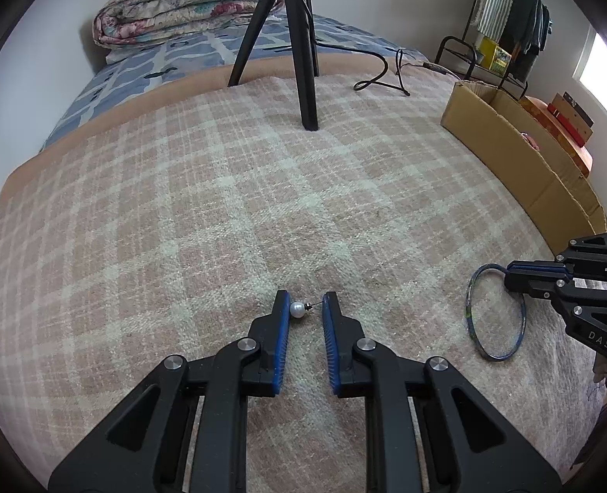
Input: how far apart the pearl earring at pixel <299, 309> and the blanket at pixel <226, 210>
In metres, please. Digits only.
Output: 0.080
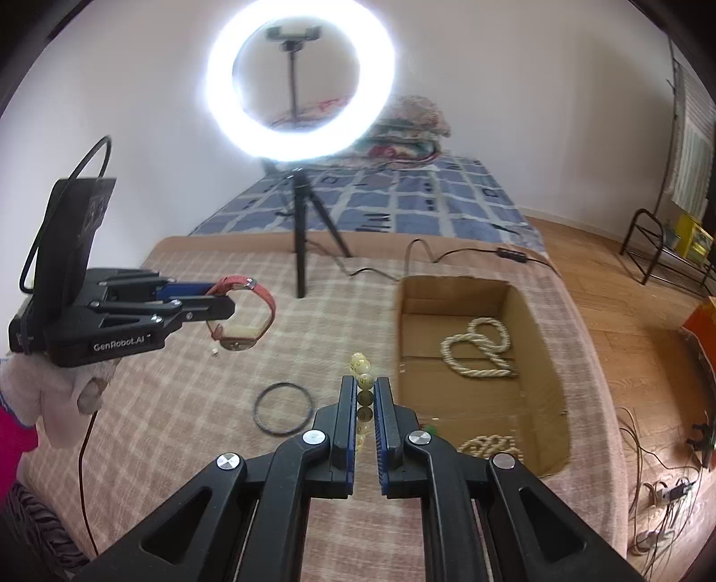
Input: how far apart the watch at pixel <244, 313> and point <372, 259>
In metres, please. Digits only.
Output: 0.246
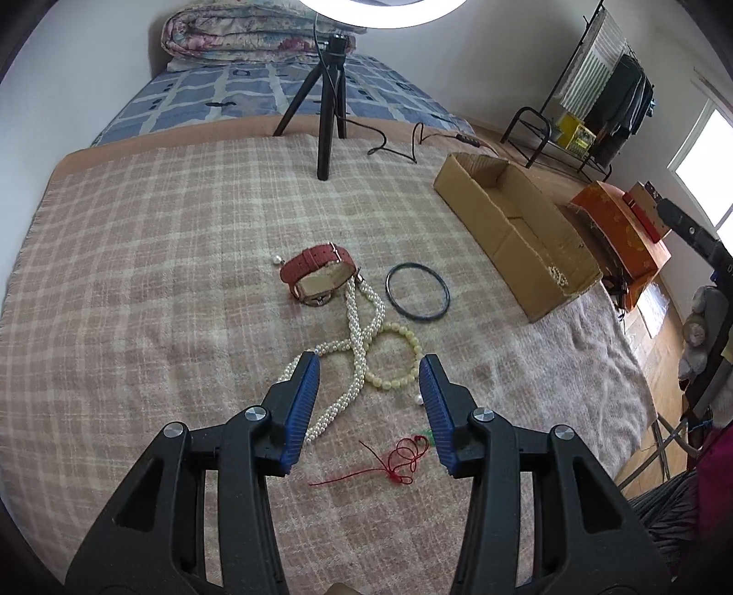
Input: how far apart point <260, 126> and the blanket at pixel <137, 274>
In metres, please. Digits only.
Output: 0.329
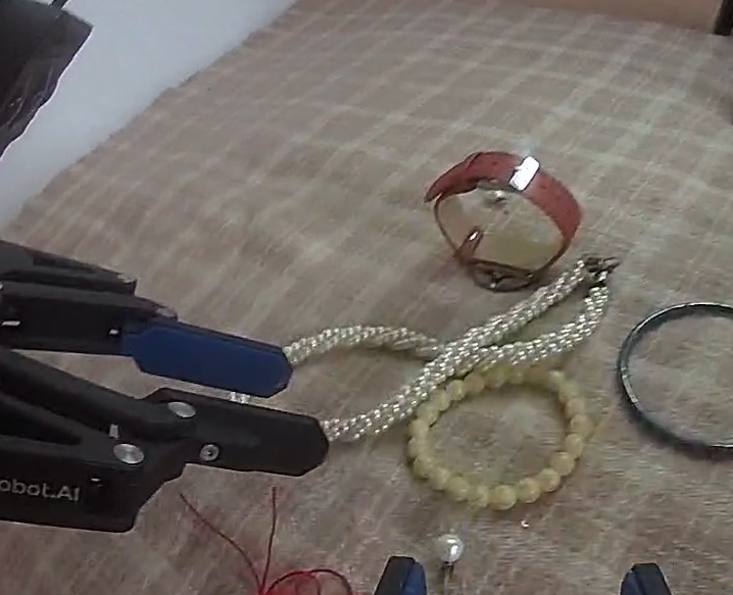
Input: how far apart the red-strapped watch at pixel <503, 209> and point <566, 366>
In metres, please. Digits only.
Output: 0.068
